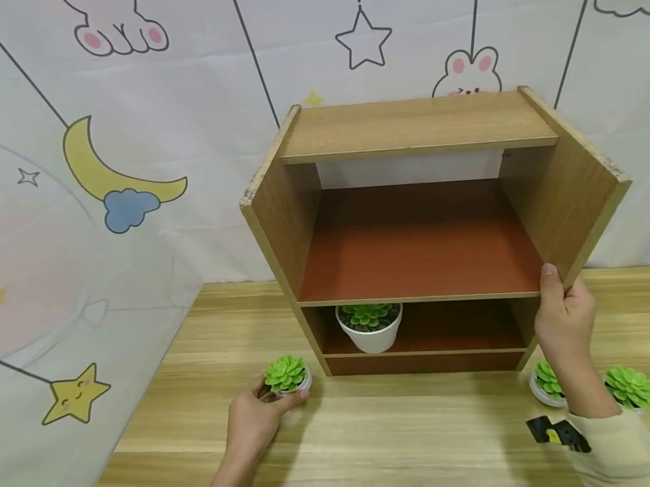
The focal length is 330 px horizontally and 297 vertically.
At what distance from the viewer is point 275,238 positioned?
0.347 meters

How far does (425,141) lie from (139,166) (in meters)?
0.464

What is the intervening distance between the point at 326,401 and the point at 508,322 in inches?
12.65

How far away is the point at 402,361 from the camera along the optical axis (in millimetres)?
509

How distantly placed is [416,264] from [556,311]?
0.541ft

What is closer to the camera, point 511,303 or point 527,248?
point 527,248

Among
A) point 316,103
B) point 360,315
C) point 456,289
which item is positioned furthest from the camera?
point 316,103

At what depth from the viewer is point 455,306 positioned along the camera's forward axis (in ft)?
1.601

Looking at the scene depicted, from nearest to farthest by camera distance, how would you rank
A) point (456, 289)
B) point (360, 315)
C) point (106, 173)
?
point (456, 289), point (360, 315), point (106, 173)

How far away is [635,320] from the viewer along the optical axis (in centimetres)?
51.0

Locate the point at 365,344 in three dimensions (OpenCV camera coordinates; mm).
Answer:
(60, 168, 492)

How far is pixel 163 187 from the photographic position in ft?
2.006

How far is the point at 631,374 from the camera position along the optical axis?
39.6cm

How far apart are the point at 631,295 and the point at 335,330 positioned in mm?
553

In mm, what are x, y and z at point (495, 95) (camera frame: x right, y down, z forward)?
(227, -220, 417)

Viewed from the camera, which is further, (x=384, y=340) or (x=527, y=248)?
(x=384, y=340)

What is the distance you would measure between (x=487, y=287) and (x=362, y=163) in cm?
29.2

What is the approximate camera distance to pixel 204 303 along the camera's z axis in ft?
2.438

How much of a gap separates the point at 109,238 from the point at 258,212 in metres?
0.389

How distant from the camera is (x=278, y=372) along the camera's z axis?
19.94 inches

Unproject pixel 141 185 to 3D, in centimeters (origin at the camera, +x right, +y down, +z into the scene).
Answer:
(-30.9, -11.0, 61.5)

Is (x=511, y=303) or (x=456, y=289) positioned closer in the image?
(x=456, y=289)

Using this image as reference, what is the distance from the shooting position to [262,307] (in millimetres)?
713
